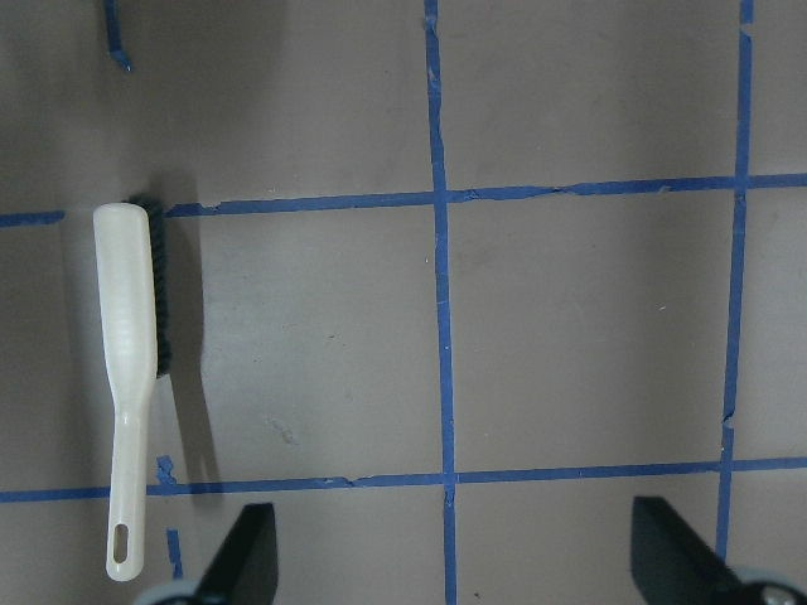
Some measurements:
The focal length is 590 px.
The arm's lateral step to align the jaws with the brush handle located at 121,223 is 216mm left.
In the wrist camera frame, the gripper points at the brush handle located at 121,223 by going up.
